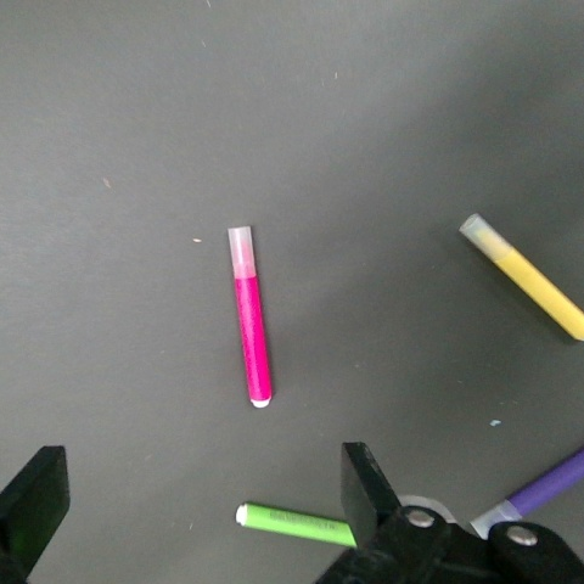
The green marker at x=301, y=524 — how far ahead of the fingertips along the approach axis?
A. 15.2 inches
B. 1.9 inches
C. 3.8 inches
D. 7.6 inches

D

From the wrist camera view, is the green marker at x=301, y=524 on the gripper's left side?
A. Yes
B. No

B

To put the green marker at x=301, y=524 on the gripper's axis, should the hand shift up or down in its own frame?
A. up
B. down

B

